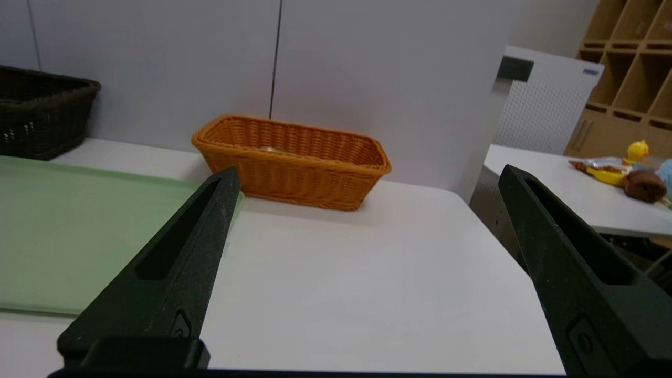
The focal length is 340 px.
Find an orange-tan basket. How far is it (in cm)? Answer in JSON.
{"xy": [308, 166], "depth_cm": 47.9}
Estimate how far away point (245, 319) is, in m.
0.312
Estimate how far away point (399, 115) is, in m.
0.651
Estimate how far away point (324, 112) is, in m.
0.645
